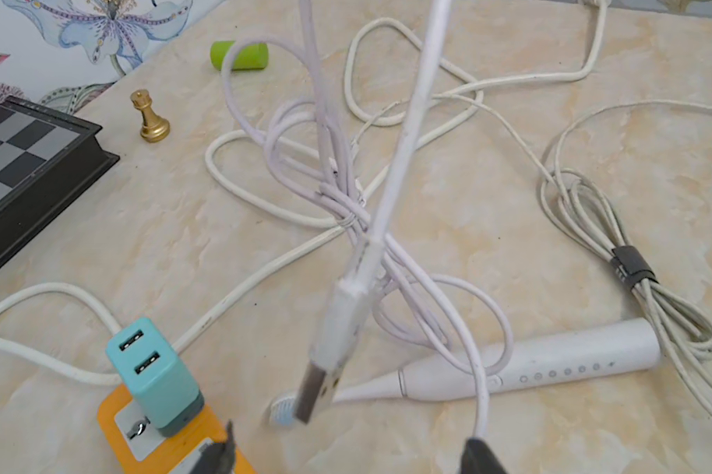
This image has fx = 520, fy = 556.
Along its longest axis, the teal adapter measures 0.06 metres.
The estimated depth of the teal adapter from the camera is 0.26 metres.
